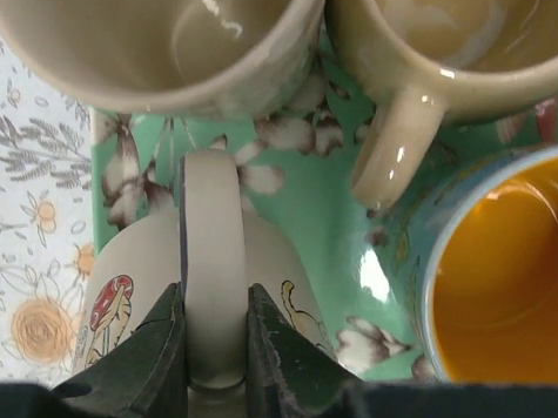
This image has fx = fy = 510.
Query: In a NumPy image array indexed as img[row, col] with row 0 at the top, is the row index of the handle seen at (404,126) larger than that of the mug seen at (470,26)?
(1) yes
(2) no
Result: 1
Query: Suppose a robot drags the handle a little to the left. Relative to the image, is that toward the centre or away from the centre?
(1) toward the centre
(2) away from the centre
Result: 1
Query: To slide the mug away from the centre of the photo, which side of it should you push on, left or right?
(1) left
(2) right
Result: 1
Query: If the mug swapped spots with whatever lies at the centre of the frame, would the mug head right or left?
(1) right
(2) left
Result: 2
